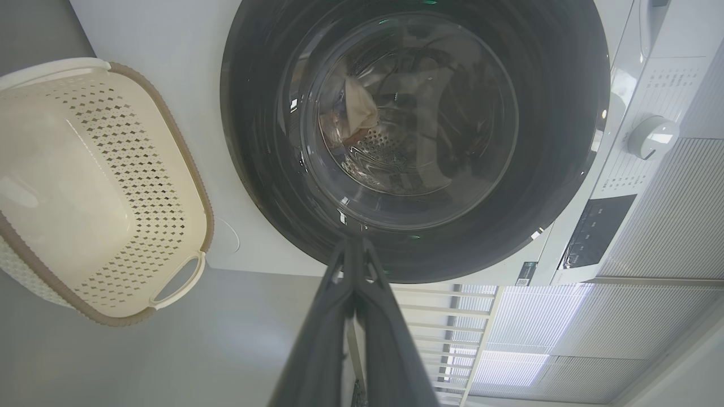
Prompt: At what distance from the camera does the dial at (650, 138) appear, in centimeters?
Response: 32.6 cm

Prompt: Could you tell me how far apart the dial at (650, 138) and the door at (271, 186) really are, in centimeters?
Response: 49.4 cm

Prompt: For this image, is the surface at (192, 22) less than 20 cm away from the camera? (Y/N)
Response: N

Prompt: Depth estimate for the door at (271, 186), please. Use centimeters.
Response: 39.4 cm

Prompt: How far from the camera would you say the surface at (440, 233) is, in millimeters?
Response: 429 mm

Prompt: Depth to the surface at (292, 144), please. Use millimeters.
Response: 381 mm

